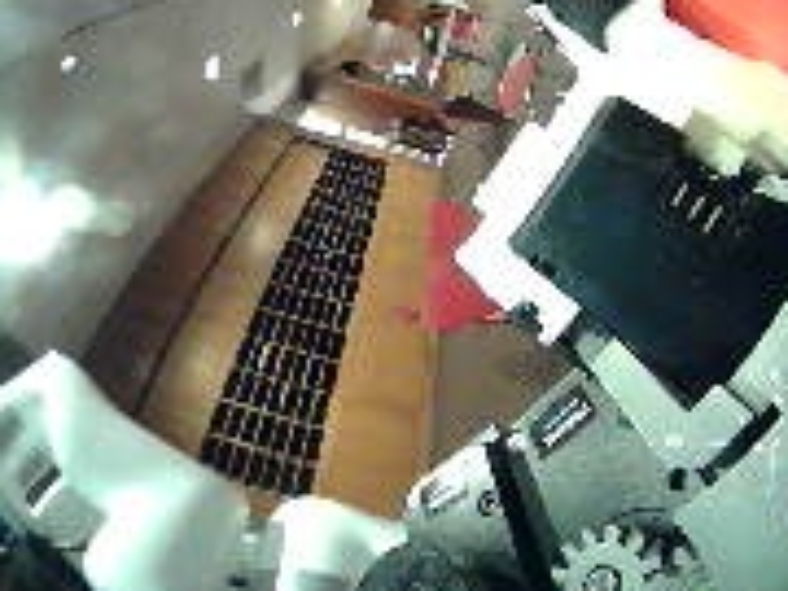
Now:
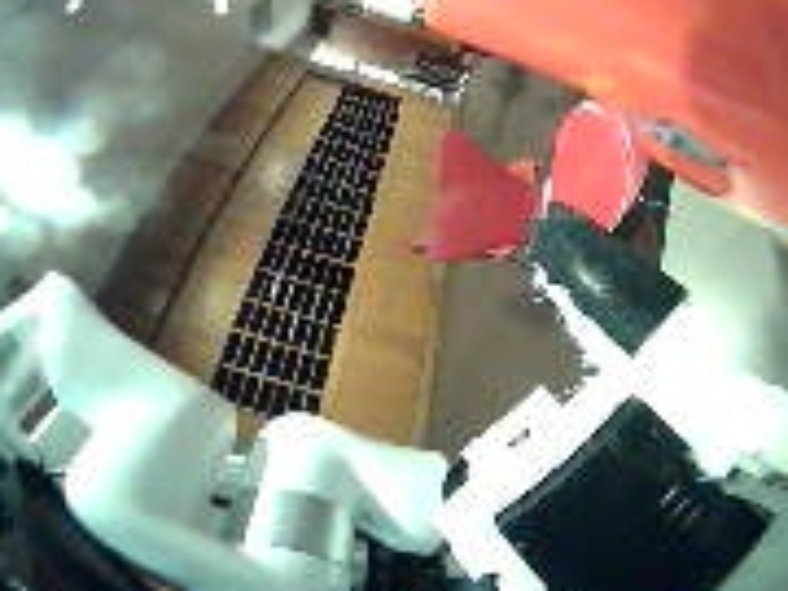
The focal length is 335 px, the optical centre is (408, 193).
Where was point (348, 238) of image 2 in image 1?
[338, 303]
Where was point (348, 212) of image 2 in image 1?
[337, 276]
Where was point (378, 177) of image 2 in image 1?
[367, 241]
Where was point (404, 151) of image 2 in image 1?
[393, 215]
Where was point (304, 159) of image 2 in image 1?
[292, 224]
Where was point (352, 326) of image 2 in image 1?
[344, 394]
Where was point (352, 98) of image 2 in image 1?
[339, 163]
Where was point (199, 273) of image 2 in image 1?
[186, 339]
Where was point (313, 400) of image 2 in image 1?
[306, 472]
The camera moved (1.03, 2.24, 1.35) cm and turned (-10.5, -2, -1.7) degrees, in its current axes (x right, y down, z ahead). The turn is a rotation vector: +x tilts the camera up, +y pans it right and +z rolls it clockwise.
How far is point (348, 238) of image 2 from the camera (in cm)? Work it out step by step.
Same point in image 1: (338, 303)
Lens distortion: small
Without the rotation = (338, 303) rotated by (10.5, 2, 1.7) degrees = (351, 236)
Parallax in x = 351 - 348 = 3 px, too small to triangulate
Depth by eye ~ 303.5 cm
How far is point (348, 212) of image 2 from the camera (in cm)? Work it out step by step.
Same point in image 1: (337, 276)
Lens distortion: small
Without the rotation = (337, 276) rotated by (10.5, 2, 1.7) degrees = (349, 211)
Parallax in x = 349 - 348 = 1 px, too small to triangulate
Depth by eye ~ 318.1 cm
